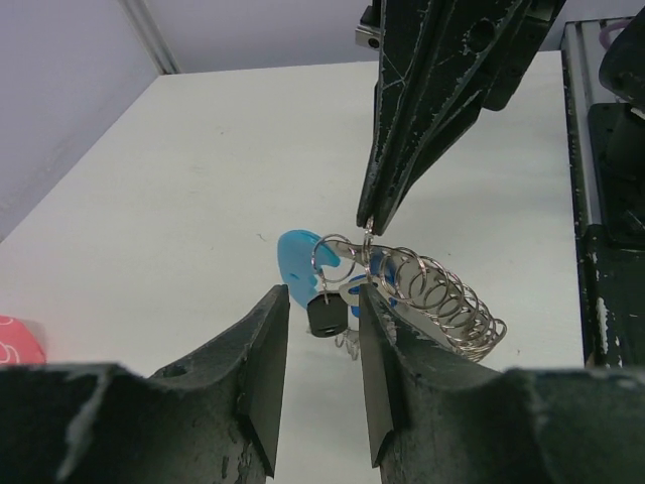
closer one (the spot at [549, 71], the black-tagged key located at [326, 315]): black-tagged key located at [326, 315]
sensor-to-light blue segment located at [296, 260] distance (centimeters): 20.3
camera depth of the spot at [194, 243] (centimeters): 45.3
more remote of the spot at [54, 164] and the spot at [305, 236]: spot at [54, 164]
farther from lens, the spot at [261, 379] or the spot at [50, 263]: spot at [50, 263]
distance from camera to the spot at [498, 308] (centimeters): 32.6
